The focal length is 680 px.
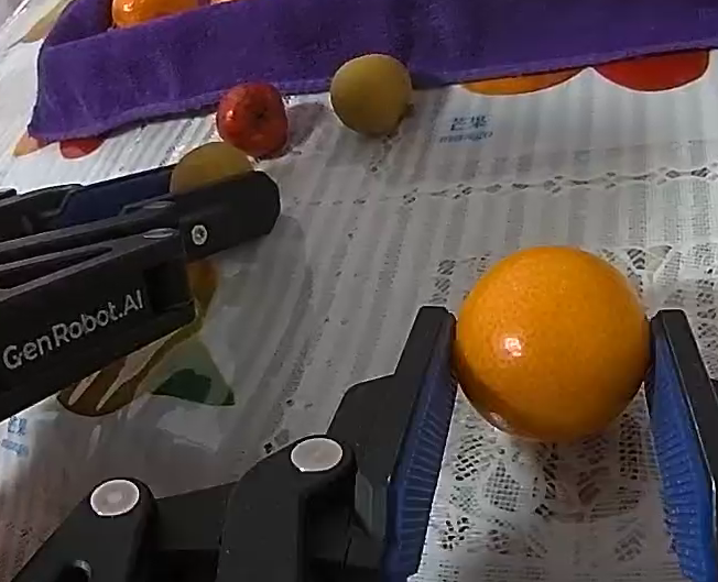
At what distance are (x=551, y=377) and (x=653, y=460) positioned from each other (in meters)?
0.034

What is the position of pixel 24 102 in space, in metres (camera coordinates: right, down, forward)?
(-0.202, -0.095, 0.354)

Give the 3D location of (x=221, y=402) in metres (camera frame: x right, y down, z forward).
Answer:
(-0.035, 0.028, 0.168)

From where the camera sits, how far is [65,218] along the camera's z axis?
0.185 metres

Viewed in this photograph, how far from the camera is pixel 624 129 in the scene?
17.2 cm

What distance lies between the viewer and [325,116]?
228 millimetres

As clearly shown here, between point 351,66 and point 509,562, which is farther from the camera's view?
point 351,66

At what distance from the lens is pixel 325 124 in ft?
0.738

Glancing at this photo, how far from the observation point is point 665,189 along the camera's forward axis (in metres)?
0.155

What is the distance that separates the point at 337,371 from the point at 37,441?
0.321ft

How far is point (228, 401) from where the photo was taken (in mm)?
167

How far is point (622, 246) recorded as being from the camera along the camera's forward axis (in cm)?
15.1

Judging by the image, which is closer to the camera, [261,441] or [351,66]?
[261,441]

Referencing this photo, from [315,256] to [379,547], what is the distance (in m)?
0.121

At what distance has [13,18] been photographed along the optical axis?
48.8cm

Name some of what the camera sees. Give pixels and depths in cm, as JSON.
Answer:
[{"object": "orange", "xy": [551, 343], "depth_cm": 10.2}]

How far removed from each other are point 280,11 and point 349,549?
19.0 centimetres
